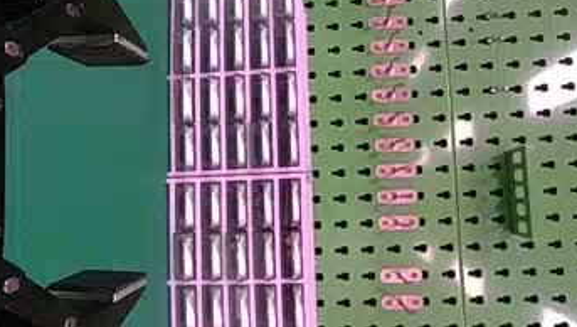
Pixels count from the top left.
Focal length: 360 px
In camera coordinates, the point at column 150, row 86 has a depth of 56.6 cm.
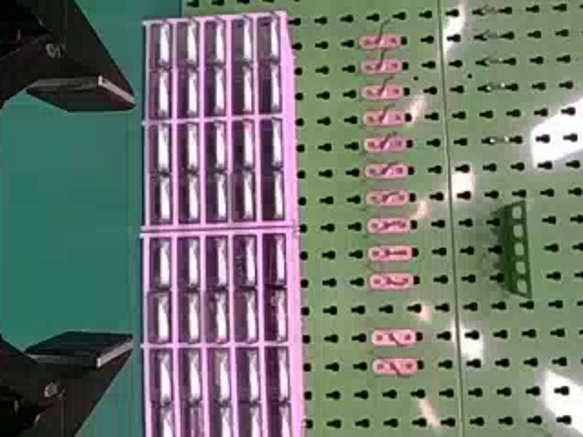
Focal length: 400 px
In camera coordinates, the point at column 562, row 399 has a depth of 64.7 cm.
